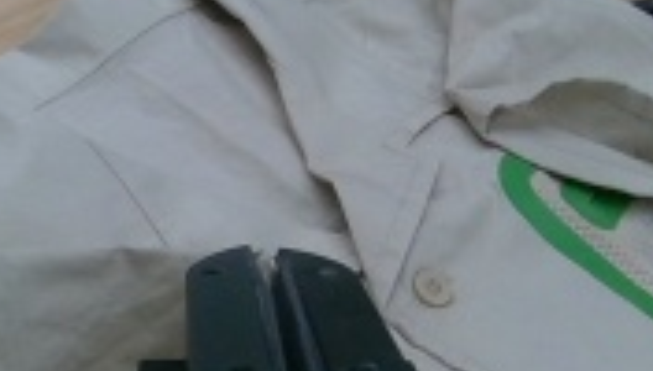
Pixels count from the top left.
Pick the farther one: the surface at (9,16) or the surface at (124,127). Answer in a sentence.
In terms of distance to the camera, between the surface at (9,16) and the surface at (124,127) the larger belongs to the surface at (9,16).
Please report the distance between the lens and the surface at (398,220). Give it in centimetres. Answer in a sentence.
The scene depth at the surface at (398,220) is 21.2 centimetres.
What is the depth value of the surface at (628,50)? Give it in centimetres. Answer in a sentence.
The image puts the surface at (628,50) at a depth of 30.0 centimetres.
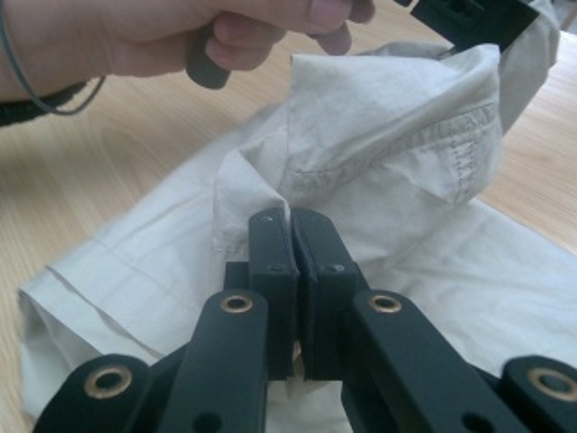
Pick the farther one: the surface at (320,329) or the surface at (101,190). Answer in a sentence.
In terms of distance to the camera, between the surface at (320,329) and the surface at (101,190) the larger belongs to the surface at (101,190).
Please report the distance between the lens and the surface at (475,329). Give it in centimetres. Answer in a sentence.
The scene depth at the surface at (475,329) is 16.9 centimetres.
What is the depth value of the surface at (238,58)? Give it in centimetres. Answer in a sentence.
The image puts the surface at (238,58) at a depth of 19.4 centimetres.
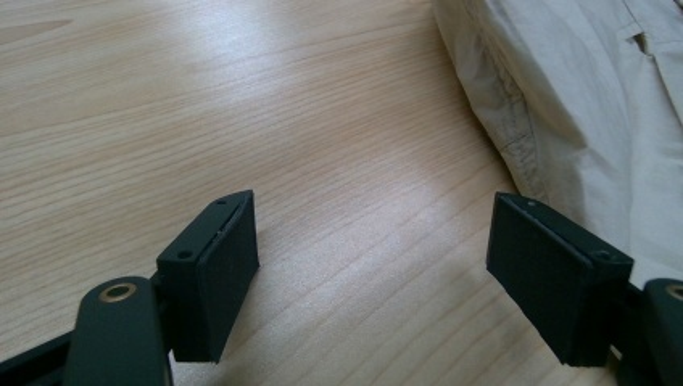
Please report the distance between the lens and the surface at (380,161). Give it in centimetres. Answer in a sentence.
The scene depth at the surface at (380,161) is 12.7 centimetres.
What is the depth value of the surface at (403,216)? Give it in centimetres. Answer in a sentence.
The image puts the surface at (403,216) at a depth of 11.6 centimetres.
